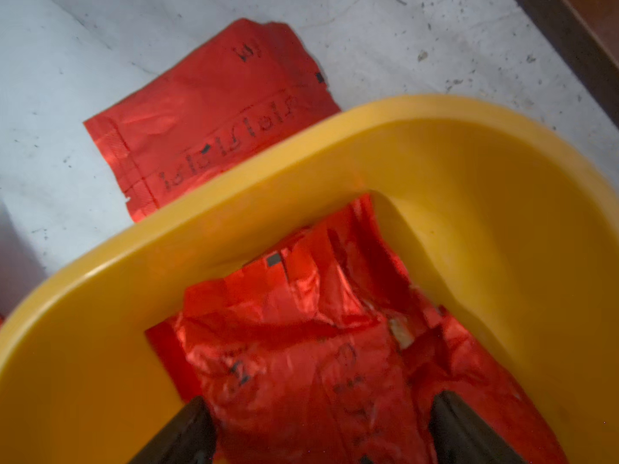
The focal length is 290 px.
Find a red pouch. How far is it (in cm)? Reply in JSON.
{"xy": [244, 92], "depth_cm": 12.3}
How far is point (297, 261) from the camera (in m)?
0.090
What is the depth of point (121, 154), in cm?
13.0
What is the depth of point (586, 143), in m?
0.139
